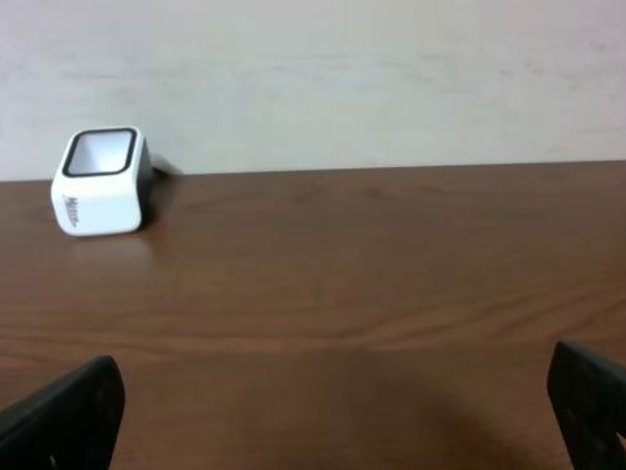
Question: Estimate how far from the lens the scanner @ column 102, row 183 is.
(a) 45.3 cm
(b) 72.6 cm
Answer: a

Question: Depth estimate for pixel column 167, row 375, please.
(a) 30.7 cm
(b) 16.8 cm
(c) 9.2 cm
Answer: a

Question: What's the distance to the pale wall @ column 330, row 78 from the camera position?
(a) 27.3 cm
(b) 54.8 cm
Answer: b

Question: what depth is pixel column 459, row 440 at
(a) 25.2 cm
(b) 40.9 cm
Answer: a

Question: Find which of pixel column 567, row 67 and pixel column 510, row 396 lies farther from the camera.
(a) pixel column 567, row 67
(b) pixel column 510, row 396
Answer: a

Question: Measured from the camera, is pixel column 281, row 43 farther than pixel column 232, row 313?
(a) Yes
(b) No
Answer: a

